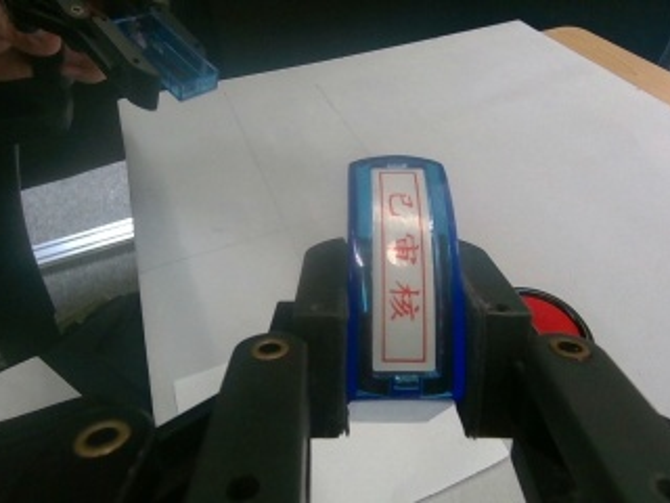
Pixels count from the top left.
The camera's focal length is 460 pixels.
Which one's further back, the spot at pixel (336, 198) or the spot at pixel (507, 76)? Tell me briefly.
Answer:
It's the spot at pixel (507, 76).
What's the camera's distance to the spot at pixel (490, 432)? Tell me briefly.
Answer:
Roughly 79 millimetres.
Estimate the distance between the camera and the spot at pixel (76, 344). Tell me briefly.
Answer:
Close to 370 millimetres.
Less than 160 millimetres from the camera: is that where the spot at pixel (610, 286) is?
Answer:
no
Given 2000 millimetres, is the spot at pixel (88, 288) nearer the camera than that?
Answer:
yes
